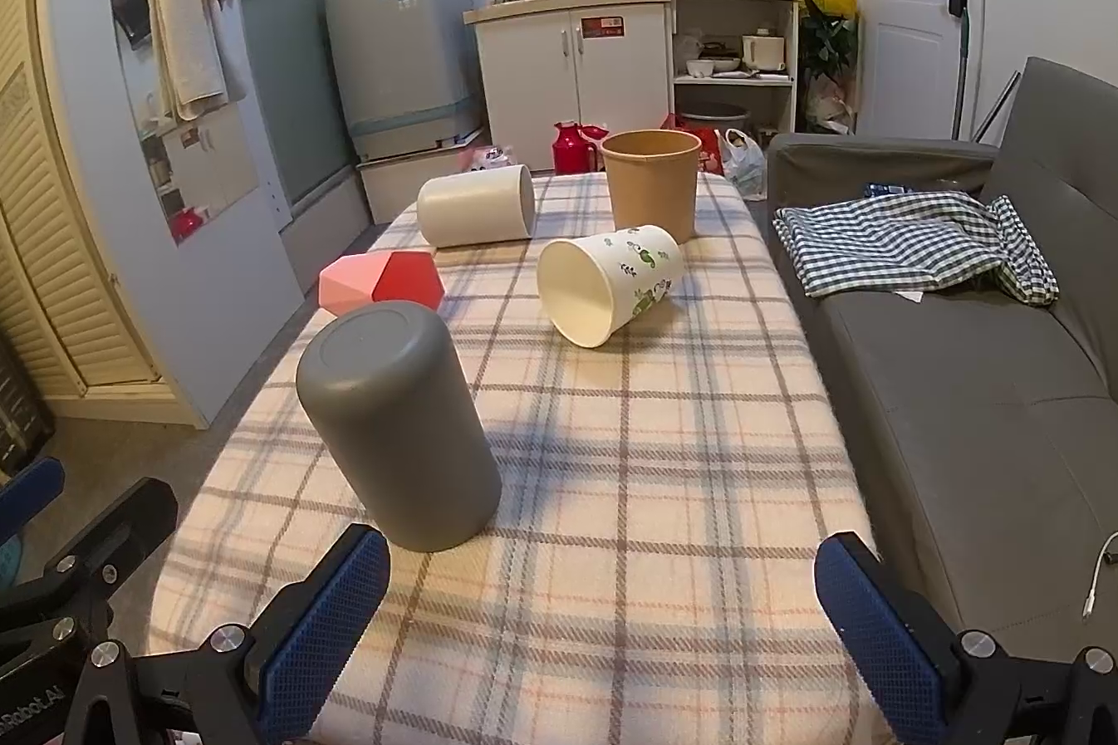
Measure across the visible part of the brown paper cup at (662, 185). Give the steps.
True size: about 7.4 cm
Edges: (607, 182), (696, 188)
Apparent size = sqrt((696 - 607)^2 + (188 - 182)^2) = 89 px
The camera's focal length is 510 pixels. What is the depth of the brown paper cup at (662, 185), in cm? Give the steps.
Depth = focal length * true size / apparent size = 510 * 7.4 / 89 = 42.4 cm
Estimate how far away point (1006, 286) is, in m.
0.680
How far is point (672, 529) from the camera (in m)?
0.226
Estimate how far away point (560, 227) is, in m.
0.482
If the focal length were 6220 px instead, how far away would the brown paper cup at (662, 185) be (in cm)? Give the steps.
Depth = focal length * true size / apparent size = 6220 * 7.4 / 89 = 517.2 cm
